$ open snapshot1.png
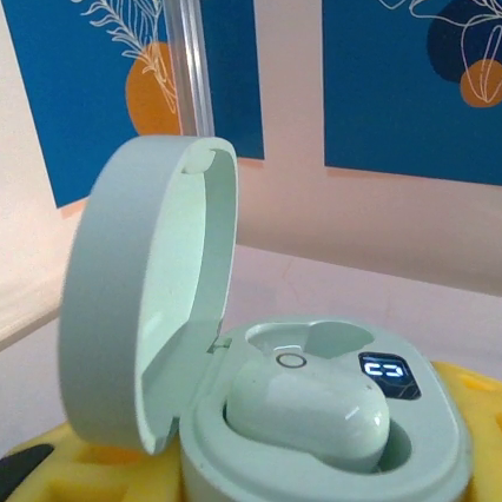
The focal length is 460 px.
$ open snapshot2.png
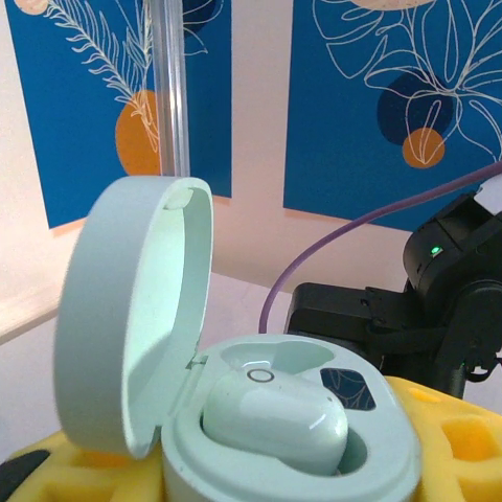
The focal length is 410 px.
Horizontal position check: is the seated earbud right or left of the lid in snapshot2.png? right
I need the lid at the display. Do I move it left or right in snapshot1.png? right
